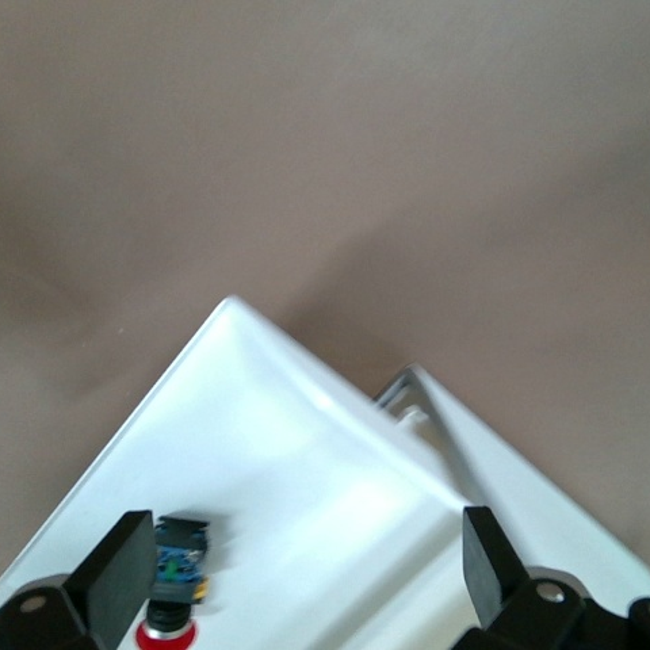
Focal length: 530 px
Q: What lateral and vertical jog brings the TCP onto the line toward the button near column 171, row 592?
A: 95 millimeters to the left, 125 millimeters down
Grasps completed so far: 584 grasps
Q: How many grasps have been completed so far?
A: So far, 584 grasps have been completed.
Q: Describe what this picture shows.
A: Two black gripper jaws are over a glossy white tray-like surface holding a small part with a red round end and a blue and black body, against a plain brownish background.
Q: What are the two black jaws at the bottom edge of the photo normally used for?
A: gripping and holding objects
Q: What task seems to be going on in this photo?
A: picking up or placing a small item
